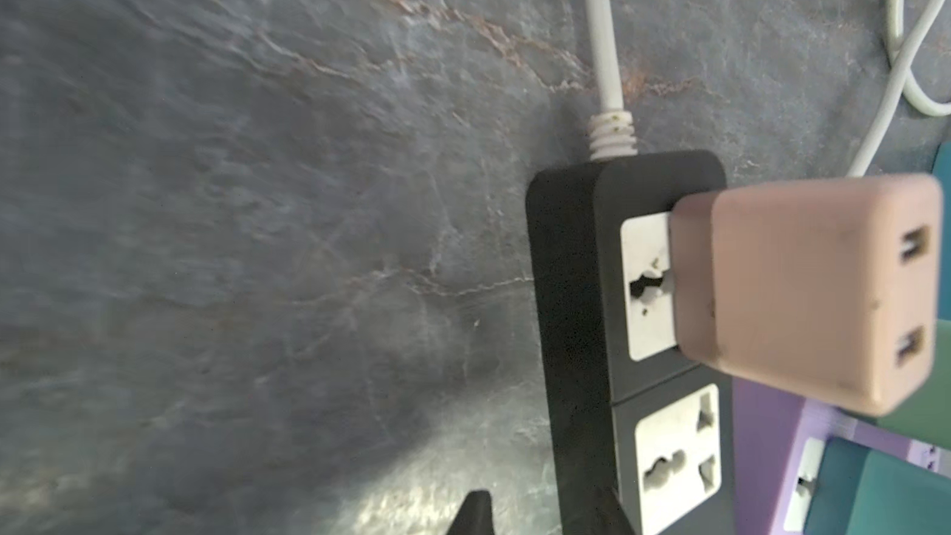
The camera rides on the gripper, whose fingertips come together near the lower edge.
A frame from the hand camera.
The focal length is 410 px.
| approach-axis distance from fingertips to the teal plug located at (908, 528) (mm) | 26 |
| the teal plug located at (908, 528) sideways correction (mm) | right by 128 |
| Aim at the teal plug located at (908, 528) image vertical direction | down |
